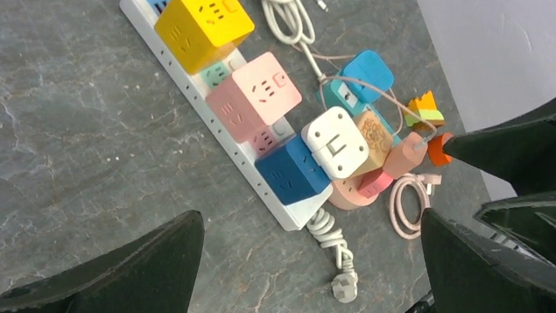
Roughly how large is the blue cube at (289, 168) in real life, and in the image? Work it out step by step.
Real size ≈ 5.9 cm
Opposite edges: (275, 148), (309, 197)
Apparent size = √((309 - 275)² + (197 - 148)²) = 60 px
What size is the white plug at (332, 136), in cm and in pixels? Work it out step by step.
Real size ≈ 6.4 cm
Opposite edges: (318, 117), (355, 169)
Apparent size = √((355 - 318)² + (169 - 117)²) = 64 px
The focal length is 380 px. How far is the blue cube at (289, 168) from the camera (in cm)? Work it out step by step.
Depth = focal length · real size / apparent size = 380 · 5.9 / 60 = 37.4 cm
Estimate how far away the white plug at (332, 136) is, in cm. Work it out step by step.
Depth = focal length · real size / apparent size = 380 · 6.4 / 64 = 38.0 cm
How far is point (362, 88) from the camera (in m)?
0.534
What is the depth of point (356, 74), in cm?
52.6
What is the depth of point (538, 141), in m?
0.292
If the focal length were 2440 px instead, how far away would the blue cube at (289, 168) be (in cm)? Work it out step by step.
Depth = focal length · real size / apparent size = 2440 · 5.9 / 60 = 239.9 cm
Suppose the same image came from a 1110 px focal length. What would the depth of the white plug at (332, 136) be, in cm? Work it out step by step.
Depth = focal length · real size / apparent size = 1110 · 6.4 / 64 = 111.0 cm
